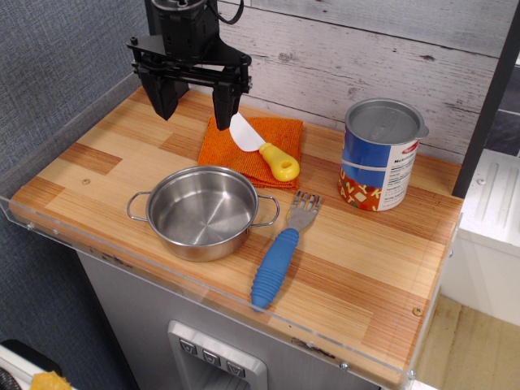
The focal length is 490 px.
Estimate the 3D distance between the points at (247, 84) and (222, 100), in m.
0.024
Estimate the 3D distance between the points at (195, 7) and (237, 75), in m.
0.066
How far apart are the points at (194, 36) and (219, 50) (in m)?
0.028
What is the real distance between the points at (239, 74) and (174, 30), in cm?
6.1
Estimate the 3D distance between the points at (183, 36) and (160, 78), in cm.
4.9
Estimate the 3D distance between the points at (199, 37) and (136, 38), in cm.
6.4
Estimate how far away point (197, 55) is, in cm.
36.9
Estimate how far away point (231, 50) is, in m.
0.379
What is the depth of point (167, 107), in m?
0.427
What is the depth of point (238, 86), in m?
0.386
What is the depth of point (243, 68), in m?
0.375
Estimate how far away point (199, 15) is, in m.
0.353
